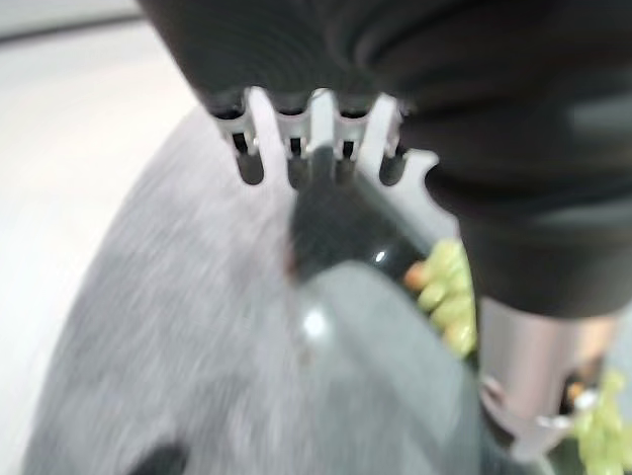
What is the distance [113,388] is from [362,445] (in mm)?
464

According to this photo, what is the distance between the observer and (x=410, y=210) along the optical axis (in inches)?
16.10

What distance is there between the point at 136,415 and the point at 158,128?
69.5cm

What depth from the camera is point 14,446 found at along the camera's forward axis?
467mm

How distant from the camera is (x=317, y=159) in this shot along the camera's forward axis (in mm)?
439

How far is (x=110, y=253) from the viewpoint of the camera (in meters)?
0.659

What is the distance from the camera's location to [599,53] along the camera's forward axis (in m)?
0.043

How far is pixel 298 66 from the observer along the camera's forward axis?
0.073 metres

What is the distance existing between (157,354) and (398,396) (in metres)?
0.492

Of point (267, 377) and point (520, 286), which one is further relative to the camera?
point (267, 377)

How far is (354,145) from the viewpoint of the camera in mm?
115

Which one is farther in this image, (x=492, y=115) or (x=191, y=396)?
(x=191, y=396)

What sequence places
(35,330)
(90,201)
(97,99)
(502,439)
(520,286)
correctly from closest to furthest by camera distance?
(520,286) < (502,439) < (35,330) < (90,201) < (97,99)

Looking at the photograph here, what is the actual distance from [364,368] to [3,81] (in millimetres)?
1135

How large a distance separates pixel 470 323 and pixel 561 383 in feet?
0.729

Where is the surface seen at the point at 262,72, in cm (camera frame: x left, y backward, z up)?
(1.2, -7.5, 3.8)

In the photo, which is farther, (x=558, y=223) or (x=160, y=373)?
(x=160, y=373)

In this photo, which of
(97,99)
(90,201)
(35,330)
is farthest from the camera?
(97,99)

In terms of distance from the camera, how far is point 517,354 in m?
0.092

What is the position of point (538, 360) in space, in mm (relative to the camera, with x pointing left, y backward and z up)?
(-65, -88, -36)

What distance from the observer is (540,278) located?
0.076 metres

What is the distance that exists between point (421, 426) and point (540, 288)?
68.6 centimetres

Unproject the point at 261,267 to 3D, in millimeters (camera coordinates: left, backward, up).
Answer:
(127, -724, -70)
